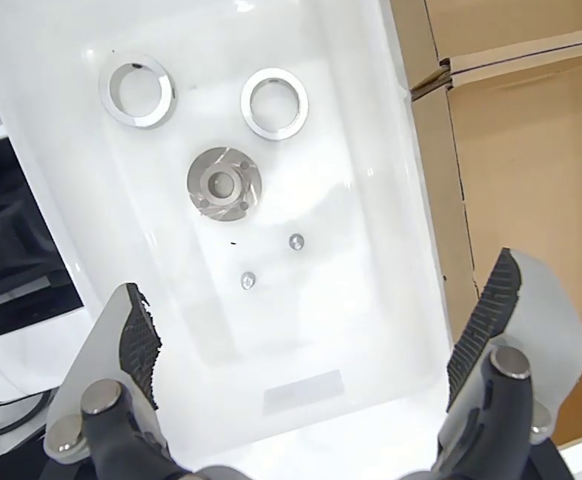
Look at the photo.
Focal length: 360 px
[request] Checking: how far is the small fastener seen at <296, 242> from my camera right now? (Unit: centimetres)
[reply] That's 29.5 centimetres.
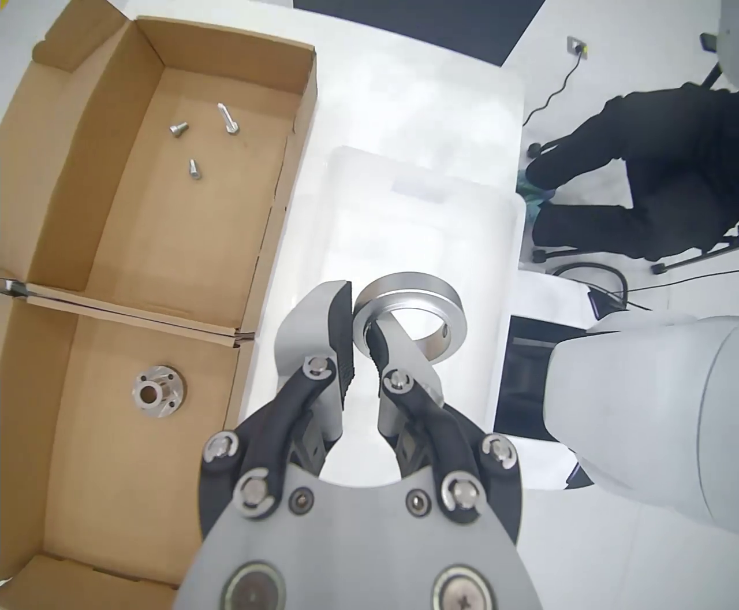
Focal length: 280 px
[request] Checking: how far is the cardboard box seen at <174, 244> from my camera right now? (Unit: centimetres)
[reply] That's 31.5 centimetres.
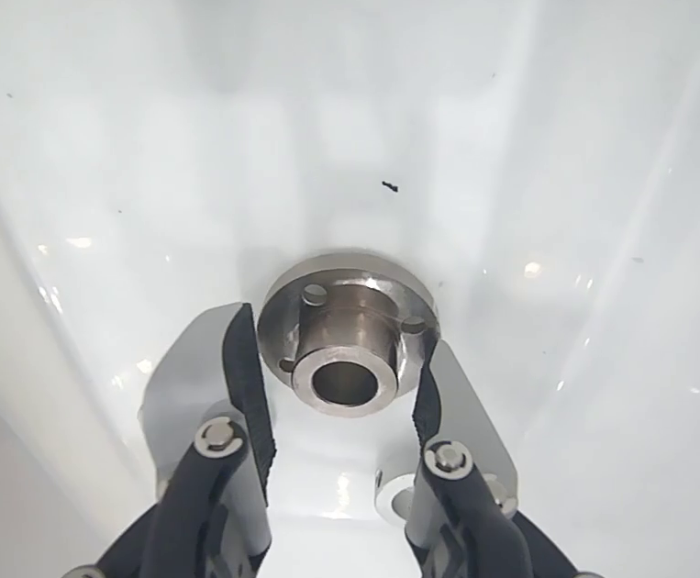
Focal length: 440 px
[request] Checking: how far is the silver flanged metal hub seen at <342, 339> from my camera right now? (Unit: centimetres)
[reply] That's 11.5 centimetres.
